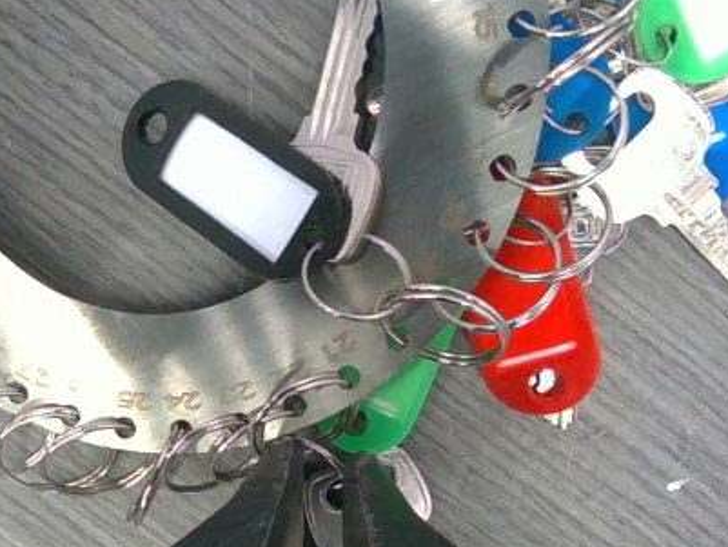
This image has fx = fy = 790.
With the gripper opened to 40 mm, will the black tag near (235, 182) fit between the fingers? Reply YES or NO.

YES

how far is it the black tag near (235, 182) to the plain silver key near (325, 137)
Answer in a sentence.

The estimated distance from the plain silver key near (325, 137) to the black tag near (235, 182) is 18 mm.

